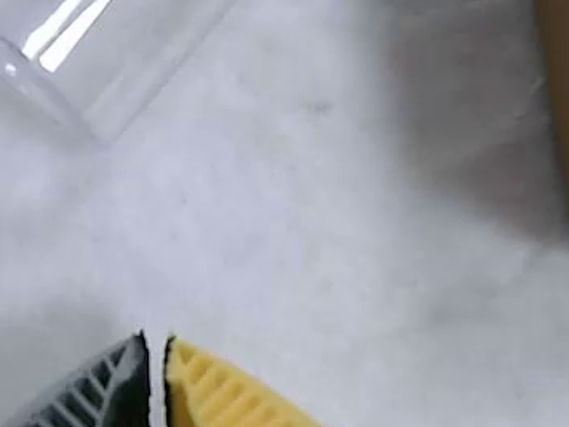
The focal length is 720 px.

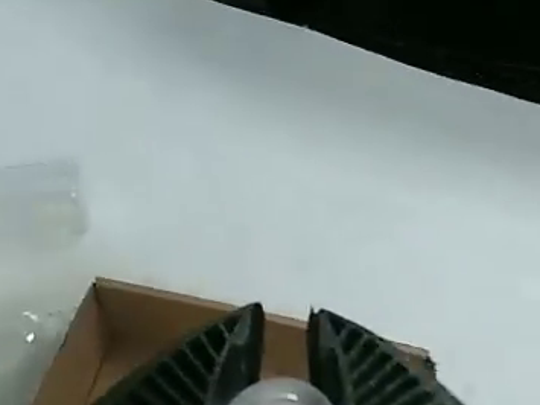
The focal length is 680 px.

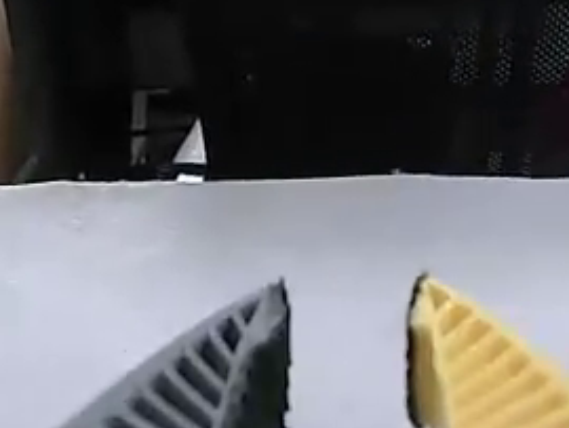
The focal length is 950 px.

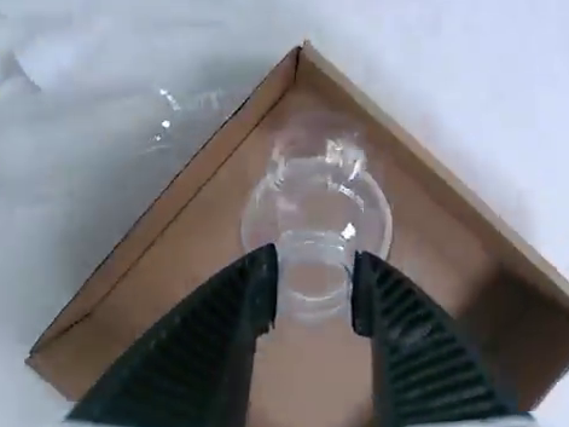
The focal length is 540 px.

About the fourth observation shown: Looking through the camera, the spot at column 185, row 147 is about 25.7 cm away.
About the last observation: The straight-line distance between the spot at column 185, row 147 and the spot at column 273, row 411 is 13.0 cm.
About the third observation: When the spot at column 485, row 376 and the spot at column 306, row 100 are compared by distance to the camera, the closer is the spot at column 485, row 376.
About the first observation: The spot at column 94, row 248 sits 17.8 cm from the camera.
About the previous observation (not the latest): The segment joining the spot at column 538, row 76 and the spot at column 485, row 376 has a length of 55.3 cm.
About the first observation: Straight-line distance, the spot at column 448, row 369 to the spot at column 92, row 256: 9.2 cm.
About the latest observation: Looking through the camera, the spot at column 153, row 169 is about 25.7 cm away.
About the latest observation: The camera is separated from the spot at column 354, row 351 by 25.7 cm.
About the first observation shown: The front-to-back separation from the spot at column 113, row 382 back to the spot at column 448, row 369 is 6.7 cm.
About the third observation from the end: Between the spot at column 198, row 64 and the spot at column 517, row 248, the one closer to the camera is the spot at column 517, row 248.
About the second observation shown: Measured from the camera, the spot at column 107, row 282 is 32.4 cm away.
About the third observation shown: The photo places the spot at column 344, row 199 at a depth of 47.5 cm.
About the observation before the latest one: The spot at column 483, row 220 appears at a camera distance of 44.8 cm.
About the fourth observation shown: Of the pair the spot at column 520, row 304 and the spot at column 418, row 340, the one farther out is the spot at column 520, row 304.
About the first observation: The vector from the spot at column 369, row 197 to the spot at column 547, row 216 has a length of 4.4 cm.
